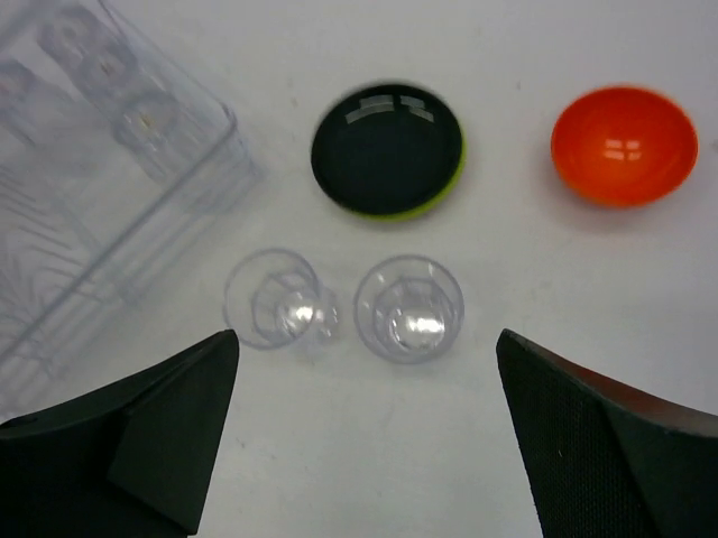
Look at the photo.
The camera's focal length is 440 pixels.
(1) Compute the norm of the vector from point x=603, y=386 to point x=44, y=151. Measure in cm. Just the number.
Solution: 69.0
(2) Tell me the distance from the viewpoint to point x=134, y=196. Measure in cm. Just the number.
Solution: 51.7
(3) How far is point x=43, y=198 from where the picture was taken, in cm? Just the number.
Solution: 54.4
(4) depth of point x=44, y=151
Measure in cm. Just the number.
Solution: 56.4
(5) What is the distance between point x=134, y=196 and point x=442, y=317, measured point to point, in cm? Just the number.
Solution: 38.5
